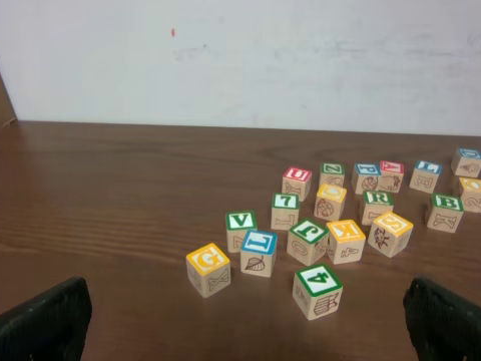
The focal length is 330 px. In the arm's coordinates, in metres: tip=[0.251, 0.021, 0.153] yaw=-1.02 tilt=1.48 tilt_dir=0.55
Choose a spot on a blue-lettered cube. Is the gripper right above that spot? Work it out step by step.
Blue-lettered cube: at (259, 250)
Spot straight below the gripper: below the image
Error right in the image ≈ 0.014 m
Error up in the image ≈ 0.159 m
Image right, in the arm's axes = (cos(yaw), sin(yaw)) = (cos(-1.02), sin(-1.02)) = (0.523, -0.852)
Image up, in the arm's axes = (-sin(yaw), cos(yaw)) = (0.852, 0.523)
Move = error right × image right + error up × image up = 0.014 × (0.523, -0.852) + 0.159 × (0.852, 0.523) = (0.143, 0.071) m
Goal = tip + move = (0.251, 0.021) + (0.143, 0.071) = (0.394, 0.092) m
Length of the move = √(0.143² + 0.071²) = 0.160 m
Lined up (within 0.02 m)? 0.160 ≥ 0.02, so no
